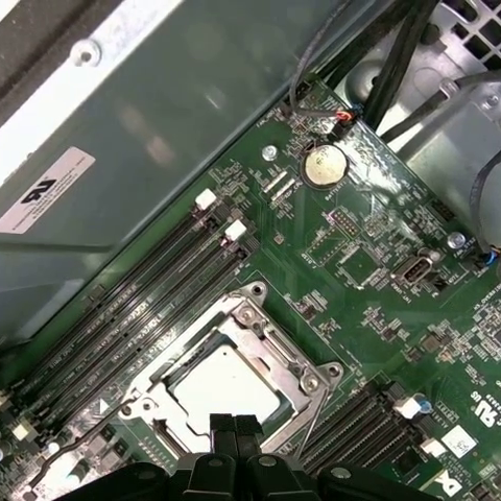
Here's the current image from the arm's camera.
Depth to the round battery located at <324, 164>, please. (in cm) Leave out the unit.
20.2
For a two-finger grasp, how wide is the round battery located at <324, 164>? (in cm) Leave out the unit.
2.1
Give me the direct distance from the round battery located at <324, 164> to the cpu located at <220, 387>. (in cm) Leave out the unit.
12.1
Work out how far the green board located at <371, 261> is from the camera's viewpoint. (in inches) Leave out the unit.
8.1
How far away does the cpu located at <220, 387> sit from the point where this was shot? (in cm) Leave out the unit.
20.6
